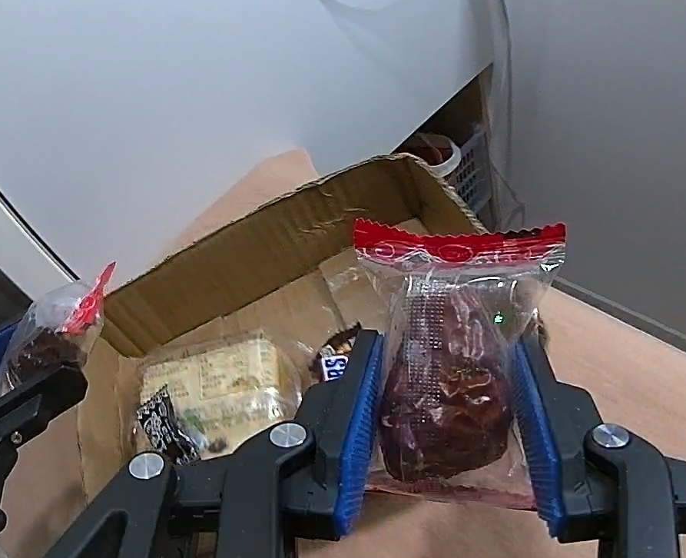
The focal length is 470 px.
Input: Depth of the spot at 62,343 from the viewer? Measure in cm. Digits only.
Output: 15.4
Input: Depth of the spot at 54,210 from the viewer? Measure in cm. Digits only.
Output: 33.7
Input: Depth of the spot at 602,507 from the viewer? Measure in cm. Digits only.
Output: 6.0
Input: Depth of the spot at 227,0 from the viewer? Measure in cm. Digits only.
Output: 35.2
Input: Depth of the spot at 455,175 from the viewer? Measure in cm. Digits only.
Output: 76.7
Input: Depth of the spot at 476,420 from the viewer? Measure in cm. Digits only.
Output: 9.0
